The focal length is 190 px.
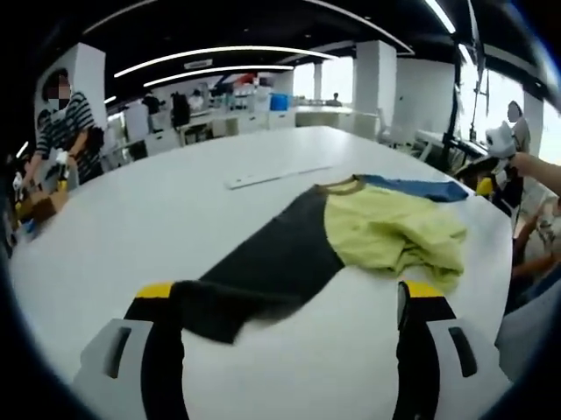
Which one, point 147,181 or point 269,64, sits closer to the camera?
point 147,181

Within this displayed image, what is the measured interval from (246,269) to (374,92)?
175.86 inches

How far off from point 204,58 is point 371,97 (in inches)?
185.17

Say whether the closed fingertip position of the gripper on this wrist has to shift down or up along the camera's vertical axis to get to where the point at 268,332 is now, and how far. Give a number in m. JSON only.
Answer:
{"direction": "down", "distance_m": 0.080}

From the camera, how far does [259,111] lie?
2165mm

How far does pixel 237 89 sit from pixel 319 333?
20.305 feet

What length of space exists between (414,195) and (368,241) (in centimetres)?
24.5

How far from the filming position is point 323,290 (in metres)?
0.205

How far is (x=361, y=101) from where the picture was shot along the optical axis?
3.668 m

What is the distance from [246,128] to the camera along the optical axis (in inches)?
82.29

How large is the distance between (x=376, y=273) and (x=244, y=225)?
0.722 feet

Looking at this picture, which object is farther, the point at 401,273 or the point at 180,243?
the point at 180,243

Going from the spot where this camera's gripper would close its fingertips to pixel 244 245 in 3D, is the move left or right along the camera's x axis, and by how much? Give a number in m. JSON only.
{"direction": "left", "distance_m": 0.063}

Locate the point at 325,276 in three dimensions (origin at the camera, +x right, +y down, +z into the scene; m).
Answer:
(0.047, 0.087, 0.221)

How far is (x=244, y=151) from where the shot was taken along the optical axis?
0.662m

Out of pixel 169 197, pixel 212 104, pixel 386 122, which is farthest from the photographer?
pixel 212 104

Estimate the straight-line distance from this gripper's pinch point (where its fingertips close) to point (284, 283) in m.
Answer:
0.098

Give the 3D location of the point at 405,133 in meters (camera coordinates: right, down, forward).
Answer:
(2.218, -1.403, 2.832)

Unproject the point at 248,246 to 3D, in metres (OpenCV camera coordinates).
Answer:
(-0.059, 0.058, 0.267)

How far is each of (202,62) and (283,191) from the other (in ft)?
20.126

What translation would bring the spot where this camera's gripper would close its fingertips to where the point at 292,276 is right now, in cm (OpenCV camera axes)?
(0.7, 3.6, 9.8)

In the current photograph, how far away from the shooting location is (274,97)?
7.318ft

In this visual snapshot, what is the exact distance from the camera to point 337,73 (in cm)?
444.6

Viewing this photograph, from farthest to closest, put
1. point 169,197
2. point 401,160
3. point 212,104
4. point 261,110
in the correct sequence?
point 212,104, point 261,110, point 401,160, point 169,197

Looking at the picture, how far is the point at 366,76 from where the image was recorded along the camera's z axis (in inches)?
126.77

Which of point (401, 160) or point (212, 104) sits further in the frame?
point (212, 104)

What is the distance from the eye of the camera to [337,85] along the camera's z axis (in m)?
4.584
